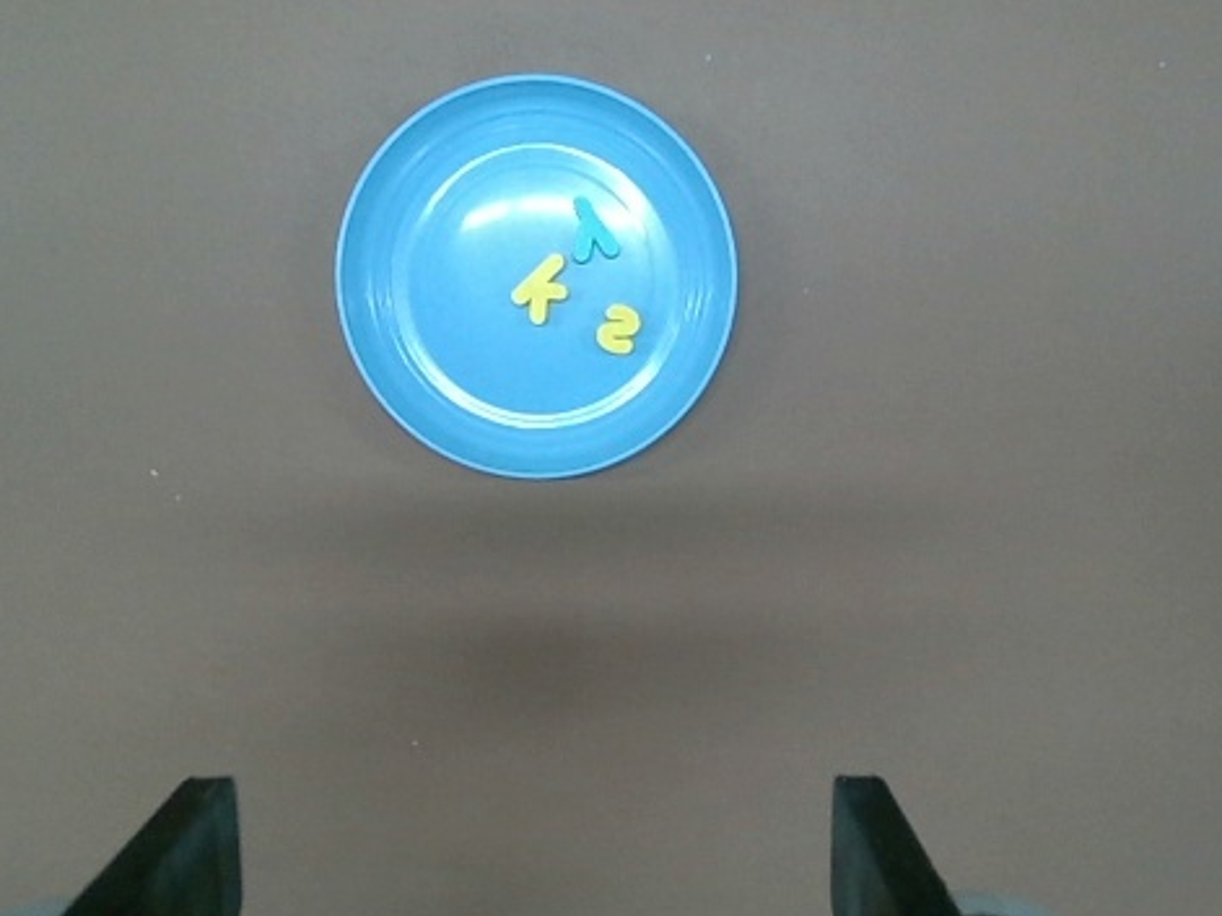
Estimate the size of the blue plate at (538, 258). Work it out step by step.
Real size ≈ 19.8 cm
Opposite edges: (537, 76), (537, 476)
Size in pixels = 476 - 76 = 400 px
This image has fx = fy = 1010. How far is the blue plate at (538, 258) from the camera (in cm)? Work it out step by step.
Depth = focal length * real size / size in pixels = 1010 * 19.8 / 400 = 50.0 cm
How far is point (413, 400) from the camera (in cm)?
51.4
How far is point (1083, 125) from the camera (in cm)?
51.2
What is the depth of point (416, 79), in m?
0.509
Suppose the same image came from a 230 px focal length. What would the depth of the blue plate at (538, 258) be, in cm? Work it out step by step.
Depth = focal length * real size / size in pixels = 230 * 19.8 / 400 = 11.4 cm
